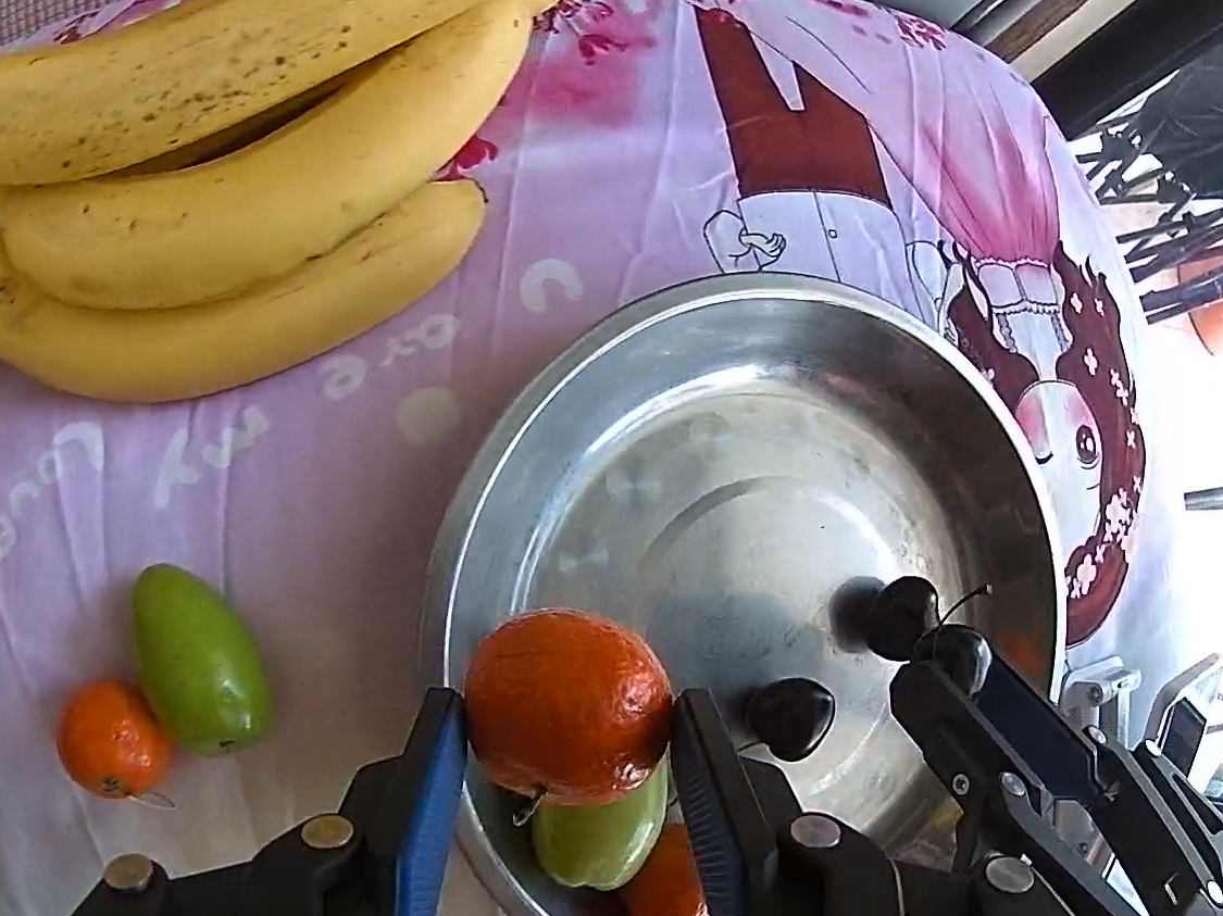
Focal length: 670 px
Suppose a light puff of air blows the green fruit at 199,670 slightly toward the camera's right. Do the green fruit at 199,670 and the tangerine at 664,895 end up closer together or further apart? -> closer together
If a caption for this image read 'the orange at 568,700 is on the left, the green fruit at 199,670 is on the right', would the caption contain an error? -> yes
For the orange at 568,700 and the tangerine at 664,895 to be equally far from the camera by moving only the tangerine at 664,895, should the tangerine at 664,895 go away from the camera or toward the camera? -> toward the camera
